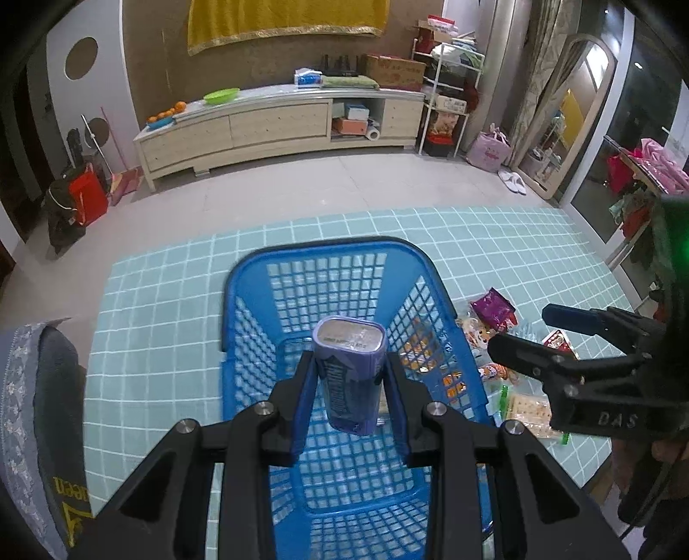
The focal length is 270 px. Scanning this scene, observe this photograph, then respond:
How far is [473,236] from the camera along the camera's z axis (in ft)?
1.310

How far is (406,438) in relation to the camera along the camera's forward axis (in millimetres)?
66

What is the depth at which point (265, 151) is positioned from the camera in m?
1.258

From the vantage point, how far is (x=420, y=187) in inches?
49.93

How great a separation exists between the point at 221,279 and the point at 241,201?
91.9 cm

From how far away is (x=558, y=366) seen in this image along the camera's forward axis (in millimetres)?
81

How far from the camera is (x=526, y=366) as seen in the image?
0.100 meters

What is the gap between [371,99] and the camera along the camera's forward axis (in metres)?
1.246

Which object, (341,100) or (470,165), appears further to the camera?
(470,165)

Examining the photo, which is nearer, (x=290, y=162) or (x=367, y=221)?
(x=367, y=221)

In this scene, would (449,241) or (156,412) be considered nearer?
(156,412)

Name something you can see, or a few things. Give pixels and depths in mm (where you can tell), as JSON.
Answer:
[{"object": "grey cushioned chair", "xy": [38, 388]}, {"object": "purple snack canister", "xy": [351, 375], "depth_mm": 100}, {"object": "blue plastic basket", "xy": [241, 302], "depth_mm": 199}]

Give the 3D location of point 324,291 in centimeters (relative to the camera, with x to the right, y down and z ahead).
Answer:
(-2.3, 0.3, 25.4)

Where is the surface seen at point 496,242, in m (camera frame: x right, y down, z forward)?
(0.253, -0.079, 0.398)

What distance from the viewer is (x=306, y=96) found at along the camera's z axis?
42.19 inches

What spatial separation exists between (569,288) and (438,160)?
55.83 inches

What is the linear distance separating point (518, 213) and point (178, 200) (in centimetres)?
141.2

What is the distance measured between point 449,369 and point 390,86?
5.194 feet
